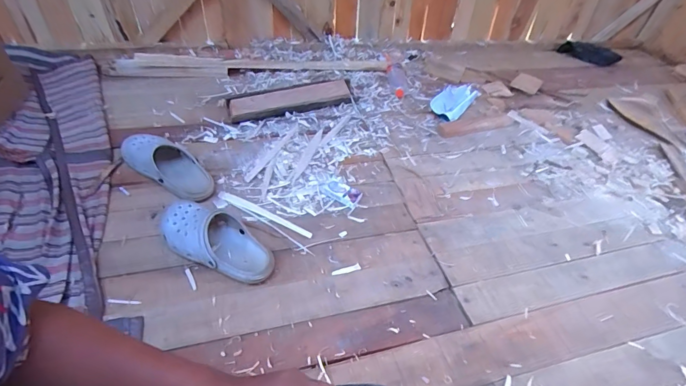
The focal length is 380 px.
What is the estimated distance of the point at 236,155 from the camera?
3.422ft

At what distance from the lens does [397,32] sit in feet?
5.243

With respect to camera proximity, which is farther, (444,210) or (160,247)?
(444,210)

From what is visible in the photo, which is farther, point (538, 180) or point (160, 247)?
point (538, 180)

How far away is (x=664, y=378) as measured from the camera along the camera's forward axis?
0.737 meters

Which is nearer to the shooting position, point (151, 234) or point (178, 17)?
point (151, 234)

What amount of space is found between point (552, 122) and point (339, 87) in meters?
0.753

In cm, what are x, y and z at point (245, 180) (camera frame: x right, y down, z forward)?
(-25.2, -3.3, 99.4)

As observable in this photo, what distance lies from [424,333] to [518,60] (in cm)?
140.7

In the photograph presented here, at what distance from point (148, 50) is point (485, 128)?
1.161 metres

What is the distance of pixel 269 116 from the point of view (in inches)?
46.11

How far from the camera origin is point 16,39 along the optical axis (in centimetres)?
126.2

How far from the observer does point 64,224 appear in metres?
0.819

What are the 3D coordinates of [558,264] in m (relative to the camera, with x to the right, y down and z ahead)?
(0.512, 0.169, 0.913)

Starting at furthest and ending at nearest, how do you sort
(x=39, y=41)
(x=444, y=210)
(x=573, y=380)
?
1. (x=39, y=41)
2. (x=444, y=210)
3. (x=573, y=380)

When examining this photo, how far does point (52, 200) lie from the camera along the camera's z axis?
855 mm

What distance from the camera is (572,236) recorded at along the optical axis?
983mm

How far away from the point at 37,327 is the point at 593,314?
3.126 feet

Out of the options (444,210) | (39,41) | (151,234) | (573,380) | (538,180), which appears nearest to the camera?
(573,380)

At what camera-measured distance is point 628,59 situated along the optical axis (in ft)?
6.422

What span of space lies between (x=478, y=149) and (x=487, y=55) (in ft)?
2.339

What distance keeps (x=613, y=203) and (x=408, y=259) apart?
655 mm

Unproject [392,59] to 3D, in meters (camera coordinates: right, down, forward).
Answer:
(0.197, -0.530, 1.522)
